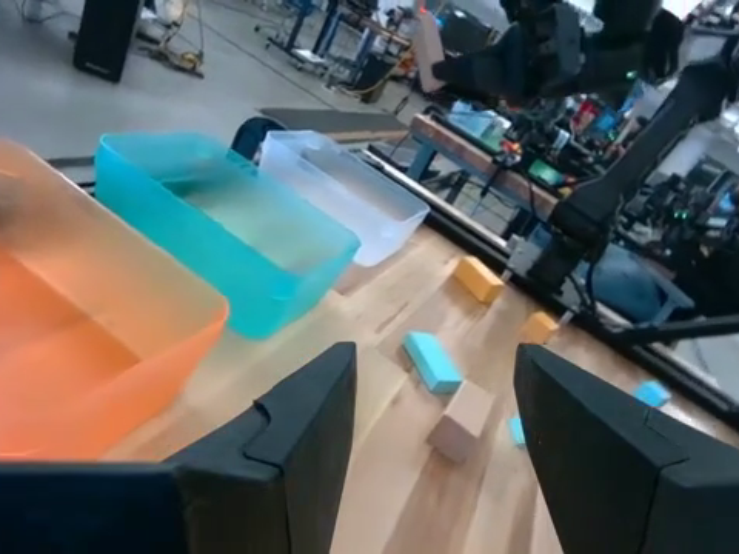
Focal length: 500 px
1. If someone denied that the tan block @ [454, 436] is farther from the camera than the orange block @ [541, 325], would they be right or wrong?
right
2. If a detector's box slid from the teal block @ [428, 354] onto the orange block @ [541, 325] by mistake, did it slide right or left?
right
